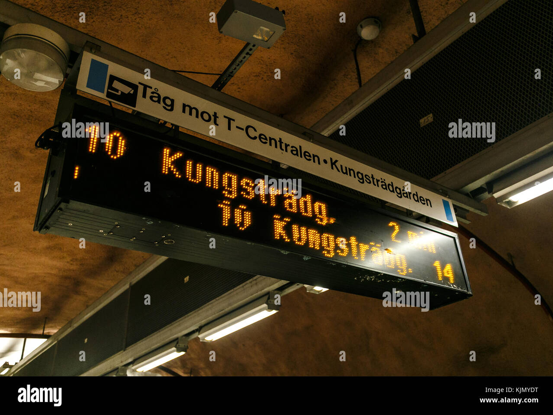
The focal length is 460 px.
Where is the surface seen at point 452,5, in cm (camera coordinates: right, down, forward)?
(155, -178, 409)

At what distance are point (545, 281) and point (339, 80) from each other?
458 centimetres

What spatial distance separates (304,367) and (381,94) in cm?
714

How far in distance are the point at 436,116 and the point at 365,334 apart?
228 inches

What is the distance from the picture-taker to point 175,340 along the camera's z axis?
20.8 feet

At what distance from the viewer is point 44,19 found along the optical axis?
2393mm

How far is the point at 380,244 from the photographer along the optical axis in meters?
3.09

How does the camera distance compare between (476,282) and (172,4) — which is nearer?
(172,4)

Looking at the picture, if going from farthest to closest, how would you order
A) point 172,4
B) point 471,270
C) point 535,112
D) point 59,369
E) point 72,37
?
point 59,369 > point 471,270 > point 172,4 > point 535,112 > point 72,37

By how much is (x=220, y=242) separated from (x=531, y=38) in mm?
2776

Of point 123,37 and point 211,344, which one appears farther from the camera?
point 211,344

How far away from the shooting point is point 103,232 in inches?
90.2

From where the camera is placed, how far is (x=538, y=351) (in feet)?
23.1

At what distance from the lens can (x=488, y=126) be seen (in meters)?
3.60

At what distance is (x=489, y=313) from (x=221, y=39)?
5.89 meters

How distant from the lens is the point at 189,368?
39.2 ft

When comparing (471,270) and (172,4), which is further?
(471,270)

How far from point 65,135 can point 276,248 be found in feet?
3.96

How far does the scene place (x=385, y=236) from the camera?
316 cm

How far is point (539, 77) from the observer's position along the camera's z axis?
3.34m

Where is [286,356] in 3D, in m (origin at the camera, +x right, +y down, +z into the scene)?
(0.21, 3.19, 9.97)

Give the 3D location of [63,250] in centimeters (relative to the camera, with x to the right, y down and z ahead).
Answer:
(-342, 69, 744)

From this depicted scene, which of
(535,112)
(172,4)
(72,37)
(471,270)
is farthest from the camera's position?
(471,270)
